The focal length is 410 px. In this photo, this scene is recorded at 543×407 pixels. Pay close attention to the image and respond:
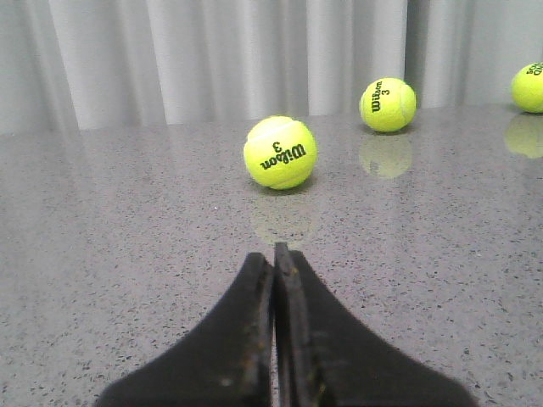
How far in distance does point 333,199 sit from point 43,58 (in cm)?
52.9

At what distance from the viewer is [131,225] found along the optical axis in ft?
1.18

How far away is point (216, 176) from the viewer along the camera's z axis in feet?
1.47

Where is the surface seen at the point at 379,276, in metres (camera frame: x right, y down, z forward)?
(0.067, 0.058, 0.261)

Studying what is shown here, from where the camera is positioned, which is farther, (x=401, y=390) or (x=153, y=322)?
(x=153, y=322)

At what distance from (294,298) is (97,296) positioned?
0.22 metres

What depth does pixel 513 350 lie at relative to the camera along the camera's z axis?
0.654ft

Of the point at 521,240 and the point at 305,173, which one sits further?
the point at 305,173

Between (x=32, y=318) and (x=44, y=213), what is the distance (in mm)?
172

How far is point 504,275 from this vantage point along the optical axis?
0.25 m

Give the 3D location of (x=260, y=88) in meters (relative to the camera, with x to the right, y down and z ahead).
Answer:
(-0.018, -0.149, 0.643)

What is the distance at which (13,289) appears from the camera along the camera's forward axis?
0.937ft

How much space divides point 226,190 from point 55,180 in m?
0.22

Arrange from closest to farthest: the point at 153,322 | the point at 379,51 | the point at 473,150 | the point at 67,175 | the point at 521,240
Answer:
1. the point at 153,322
2. the point at 521,240
3. the point at 473,150
4. the point at 67,175
5. the point at 379,51

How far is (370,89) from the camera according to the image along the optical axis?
20.65 inches

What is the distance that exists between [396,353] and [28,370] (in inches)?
8.58

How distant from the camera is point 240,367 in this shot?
6.4 centimetres

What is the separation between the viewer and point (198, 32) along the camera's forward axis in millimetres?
631

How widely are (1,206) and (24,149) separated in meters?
0.23

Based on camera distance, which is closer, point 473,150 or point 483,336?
point 483,336

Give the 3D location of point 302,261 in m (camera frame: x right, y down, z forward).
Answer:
(0.008, 0.021, 0.112)

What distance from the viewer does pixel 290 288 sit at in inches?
3.77

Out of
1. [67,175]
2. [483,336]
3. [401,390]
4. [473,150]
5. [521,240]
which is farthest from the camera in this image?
[67,175]
